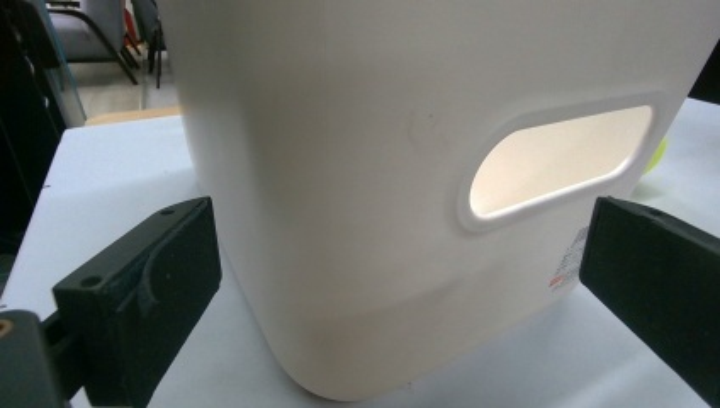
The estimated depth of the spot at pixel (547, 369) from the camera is 17.2 centimetres.
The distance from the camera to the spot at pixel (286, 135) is 8.5 centimetres.
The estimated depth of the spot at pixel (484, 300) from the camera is 15.3 centimetres.
